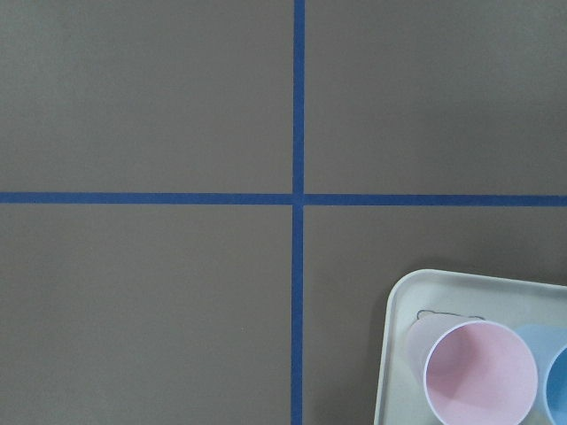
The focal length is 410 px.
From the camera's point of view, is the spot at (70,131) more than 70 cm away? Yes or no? no
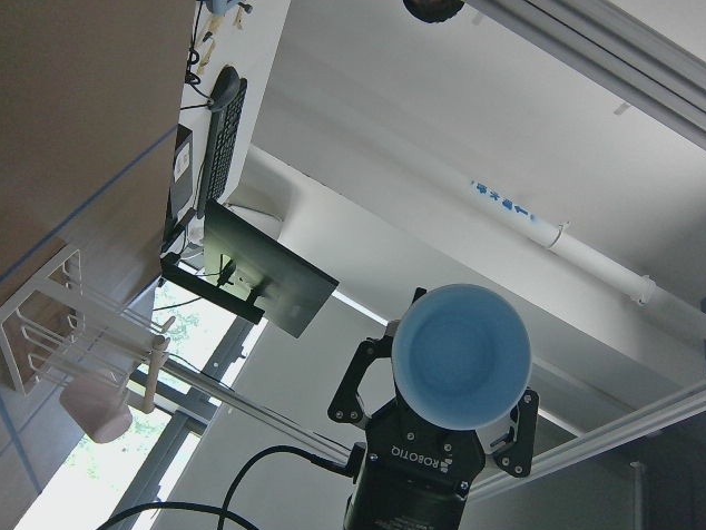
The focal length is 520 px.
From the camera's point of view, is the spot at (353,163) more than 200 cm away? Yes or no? yes
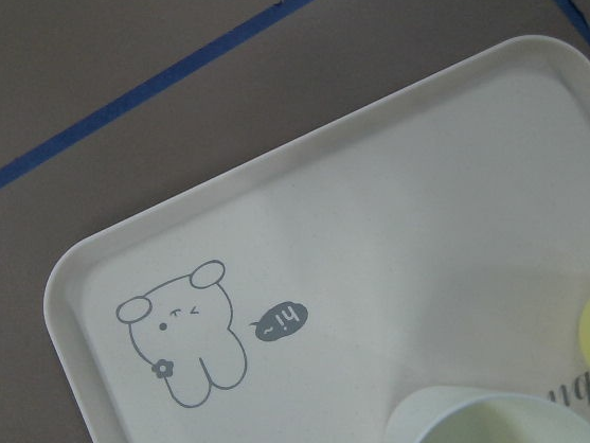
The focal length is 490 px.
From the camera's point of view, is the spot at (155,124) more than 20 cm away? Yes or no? yes
